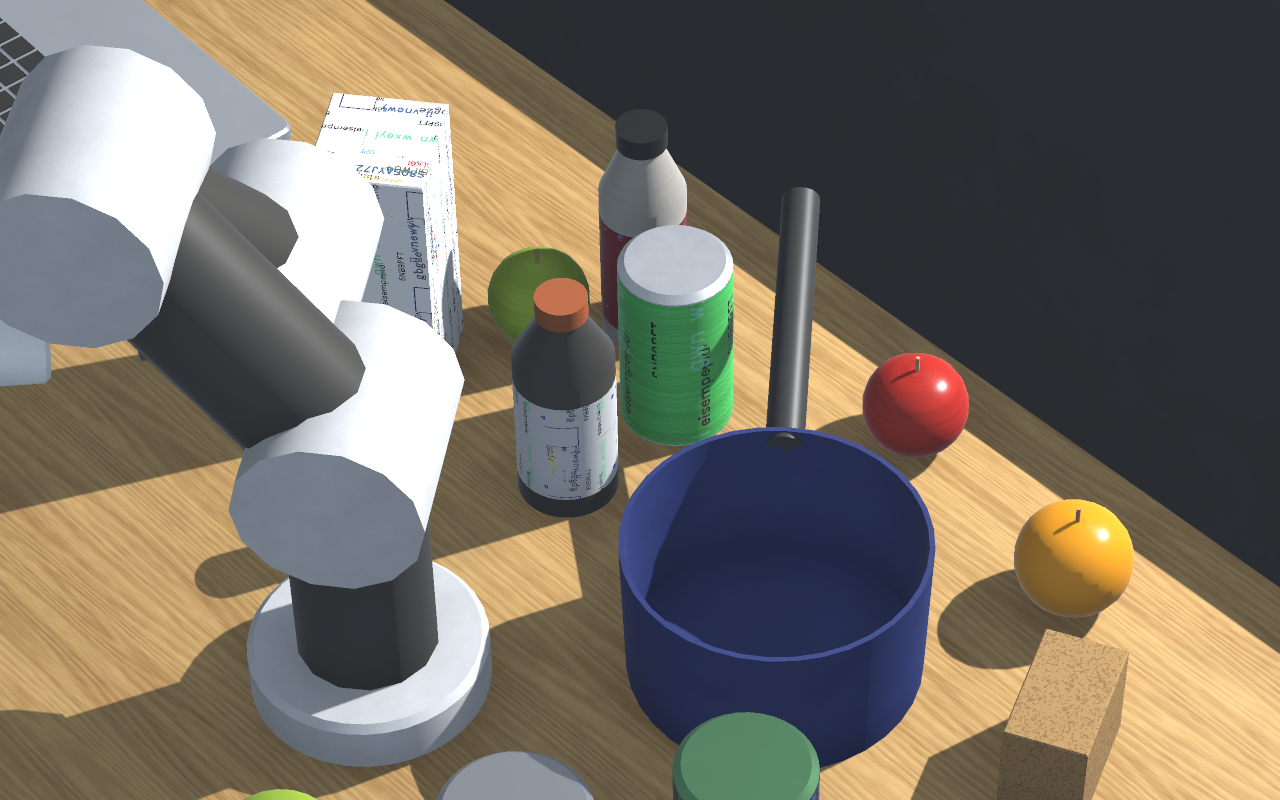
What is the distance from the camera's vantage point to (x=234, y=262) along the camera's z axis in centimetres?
184.5

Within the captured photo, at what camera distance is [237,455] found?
218.6 centimetres

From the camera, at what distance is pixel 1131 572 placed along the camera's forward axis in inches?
81.53

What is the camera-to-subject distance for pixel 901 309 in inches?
103.73

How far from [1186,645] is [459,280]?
485 mm

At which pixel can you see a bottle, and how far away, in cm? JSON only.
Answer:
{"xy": [565, 405], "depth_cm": 208.2}

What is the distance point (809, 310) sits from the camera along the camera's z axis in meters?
2.113

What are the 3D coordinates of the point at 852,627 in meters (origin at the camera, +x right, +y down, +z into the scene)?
(0.118, 0.126, 2.081)

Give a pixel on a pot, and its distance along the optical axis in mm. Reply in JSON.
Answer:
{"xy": [779, 560], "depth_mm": 2117}

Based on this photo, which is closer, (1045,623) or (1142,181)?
(1045,623)

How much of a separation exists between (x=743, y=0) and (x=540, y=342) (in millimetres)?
585

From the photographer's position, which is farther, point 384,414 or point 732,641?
point 732,641

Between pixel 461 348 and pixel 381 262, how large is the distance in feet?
0.437

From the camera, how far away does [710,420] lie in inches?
85.63

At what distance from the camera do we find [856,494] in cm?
207.6

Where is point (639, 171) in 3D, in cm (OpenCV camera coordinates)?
(0.0, -13.1, 215.1)

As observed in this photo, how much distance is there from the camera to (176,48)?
2.427 metres

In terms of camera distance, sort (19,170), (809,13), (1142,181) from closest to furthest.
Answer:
1. (19,170)
2. (1142,181)
3. (809,13)

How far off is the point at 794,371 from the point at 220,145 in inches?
18.43
